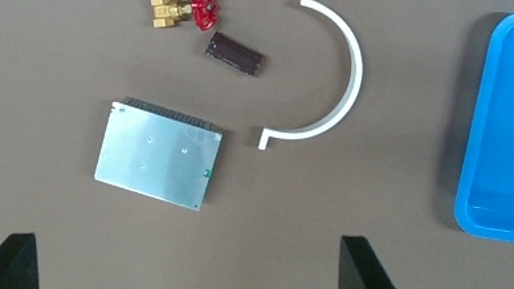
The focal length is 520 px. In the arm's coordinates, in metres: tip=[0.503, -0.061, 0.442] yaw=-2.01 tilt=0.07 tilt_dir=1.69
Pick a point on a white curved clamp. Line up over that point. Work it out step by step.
White curved clamp: pixel (302, 133)
Where the gripper would land: (235, 73)
Error right in the picture ~ 0.077 m
Error up in the picture ~ -0.068 m
Picture right, in the arm's axes = (cos(yaw), sin(yaw)) = (cos(-2.01), sin(-2.01)) = (-0.425, -0.905)
Picture up, in the arm's axes = (-sin(yaw), cos(yaw)) = (0.905, -0.425)
Move = error right * picture right + error up * picture up = 0.077 * (-0.425, -0.905) + (-0.068) * (0.905, -0.425) = (-0.094, -0.041) m
New position = tip + move = (0.503, -0.061) + (-0.094, -0.041) = (0.409, -0.102) m
Distance to move = sqrt((-0.094)**2 + (-0.041)**2) = 0.103 m
Already lined up (within 0.02 m)? 0.103 >= 0.02, so no
